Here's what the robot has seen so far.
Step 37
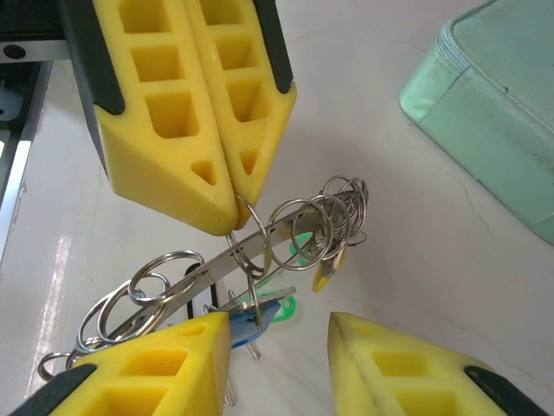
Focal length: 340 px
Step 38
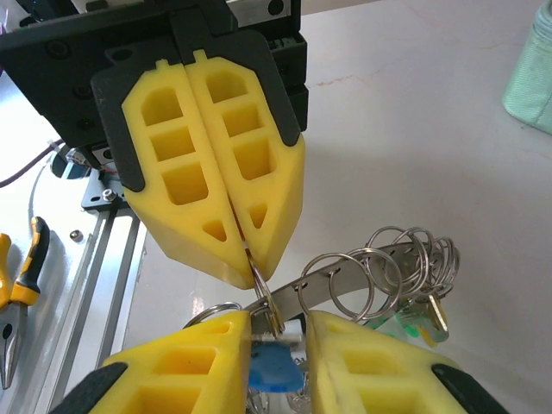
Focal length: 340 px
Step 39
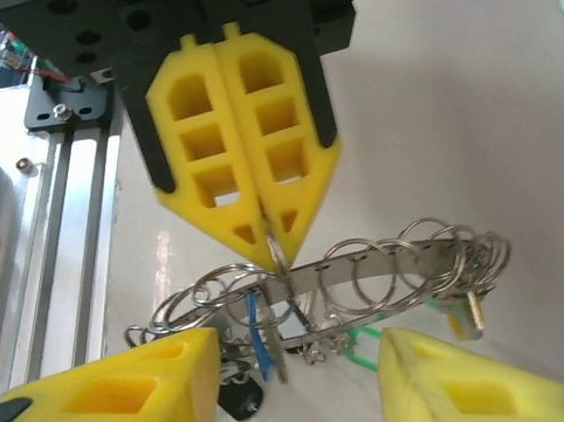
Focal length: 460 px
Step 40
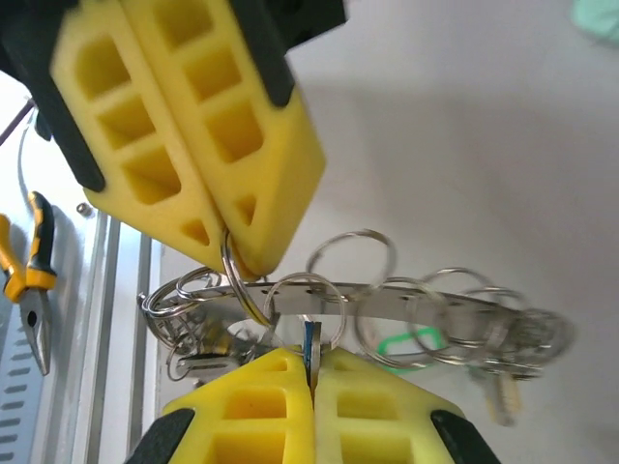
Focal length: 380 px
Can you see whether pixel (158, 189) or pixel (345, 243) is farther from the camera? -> Pixel (345, 243)
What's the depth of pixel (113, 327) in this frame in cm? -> About 28.1 cm
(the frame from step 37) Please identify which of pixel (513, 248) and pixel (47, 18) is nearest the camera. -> Pixel (47, 18)
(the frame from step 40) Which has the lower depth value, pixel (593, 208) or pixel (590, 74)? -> Pixel (593, 208)
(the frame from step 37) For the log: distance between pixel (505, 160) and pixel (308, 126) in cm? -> About 19.6 cm
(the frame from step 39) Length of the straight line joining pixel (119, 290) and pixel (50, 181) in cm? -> About 10.9 cm
